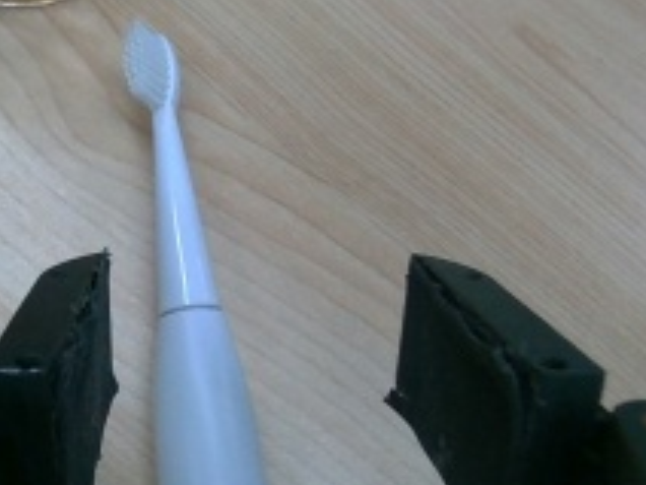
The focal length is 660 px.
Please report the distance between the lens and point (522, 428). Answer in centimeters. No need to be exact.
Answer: 7 centimeters
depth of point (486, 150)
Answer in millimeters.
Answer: 217 millimeters
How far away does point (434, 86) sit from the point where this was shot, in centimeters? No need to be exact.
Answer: 22 centimeters
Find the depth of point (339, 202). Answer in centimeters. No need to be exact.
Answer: 20 centimeters
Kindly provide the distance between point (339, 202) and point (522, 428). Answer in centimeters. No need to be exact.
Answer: 13 centimeters
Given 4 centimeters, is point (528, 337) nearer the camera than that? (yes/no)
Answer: no
